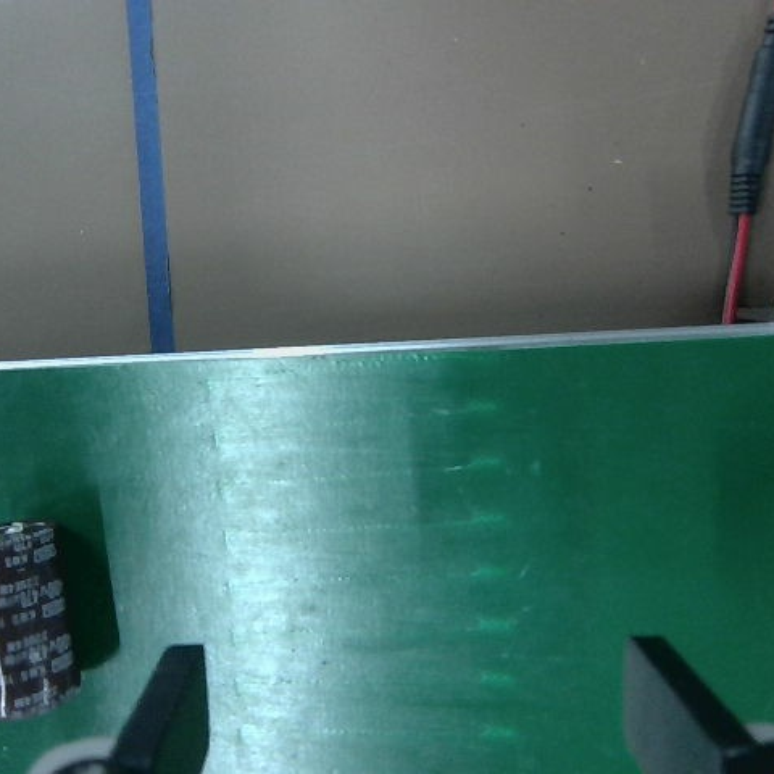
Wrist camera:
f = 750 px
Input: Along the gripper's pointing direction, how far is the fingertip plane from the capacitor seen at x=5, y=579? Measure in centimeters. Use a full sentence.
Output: Counting only the direction the gripper points, the capacitor seen at x=5, y=579 is ahead of the jaw tips by 6.1 centimeters.
